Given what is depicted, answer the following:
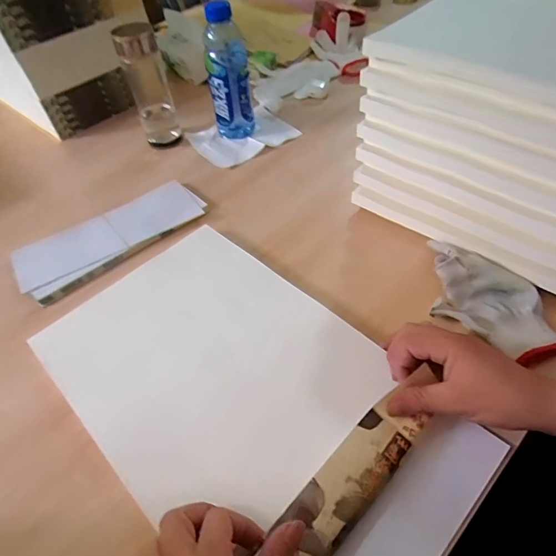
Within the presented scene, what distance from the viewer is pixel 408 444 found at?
36.3 cm

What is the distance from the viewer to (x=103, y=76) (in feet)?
2.62

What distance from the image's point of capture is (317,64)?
93.5 centimetres

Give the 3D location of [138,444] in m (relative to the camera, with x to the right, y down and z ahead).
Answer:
(-0.131, 0.156, 0.389)

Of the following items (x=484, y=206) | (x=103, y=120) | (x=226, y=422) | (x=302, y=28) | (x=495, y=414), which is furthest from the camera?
(x=302, y=28)

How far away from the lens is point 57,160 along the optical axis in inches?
30.24

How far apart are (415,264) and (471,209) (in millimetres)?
92

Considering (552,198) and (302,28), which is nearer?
(552,198)

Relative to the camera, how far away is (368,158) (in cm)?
54.2

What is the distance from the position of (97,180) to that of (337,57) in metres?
0.57

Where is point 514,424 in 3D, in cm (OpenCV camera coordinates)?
(18.9, 11.7, 33.2)

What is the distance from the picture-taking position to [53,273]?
0.55 meters

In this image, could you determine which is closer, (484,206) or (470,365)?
(470,365)

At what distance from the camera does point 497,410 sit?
1.092 feet

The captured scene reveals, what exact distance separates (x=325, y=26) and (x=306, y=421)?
3.162 ft

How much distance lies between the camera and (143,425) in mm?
402

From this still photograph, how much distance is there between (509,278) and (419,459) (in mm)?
234

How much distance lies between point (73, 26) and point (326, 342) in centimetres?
70.8

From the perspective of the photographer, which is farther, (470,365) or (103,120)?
(103,120)

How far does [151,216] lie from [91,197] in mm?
177

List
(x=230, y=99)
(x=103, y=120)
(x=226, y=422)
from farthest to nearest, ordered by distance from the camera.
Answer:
(x=103, y=120) → (x=230, y=99) → (x=226, y=422)

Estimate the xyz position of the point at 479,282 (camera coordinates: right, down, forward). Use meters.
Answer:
(0.232, 0.005, 0.479)

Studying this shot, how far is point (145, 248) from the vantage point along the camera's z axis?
0.58 meters
